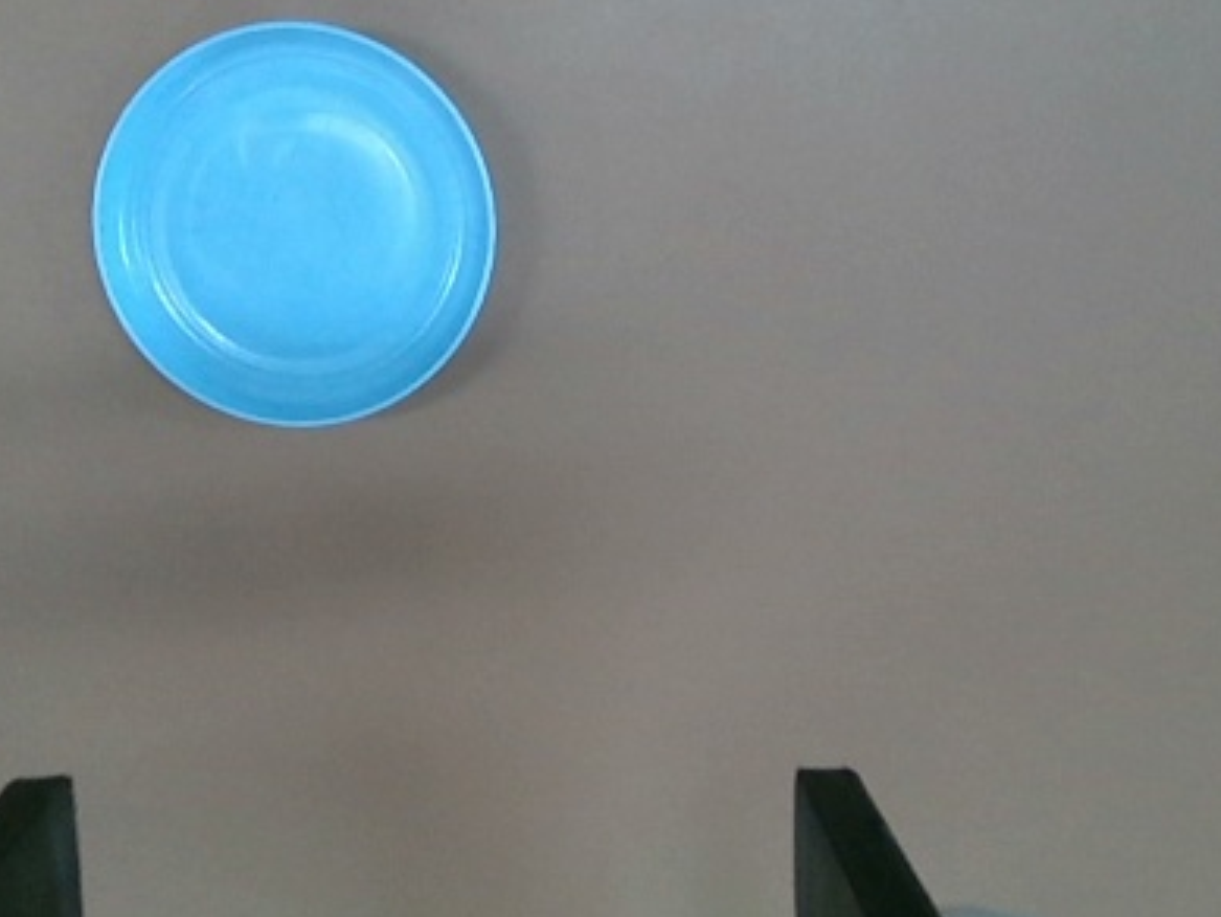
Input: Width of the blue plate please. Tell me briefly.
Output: I'd put it at 0.197 m.
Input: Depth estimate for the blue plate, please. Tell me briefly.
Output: Close to 0.612 m.
